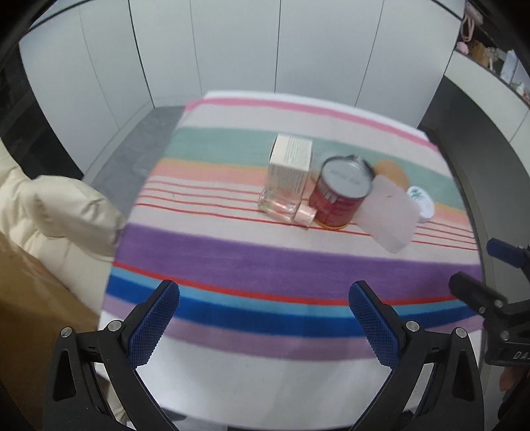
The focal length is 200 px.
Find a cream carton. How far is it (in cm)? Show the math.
Pixel: (291, 166)
Edge pixels: (268, 163), (309, 171)
Size in pixels = sqrt((309 - 268)^2 + (171 - 163)^2) = 42 px
Real size: about 4.2 cm
Distance = focal length * real size / size in pixels = 200 * 4.2 / 42 = 20.0 cm
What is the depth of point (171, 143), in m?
0.287
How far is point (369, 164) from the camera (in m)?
0.263
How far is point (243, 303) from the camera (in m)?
0.182
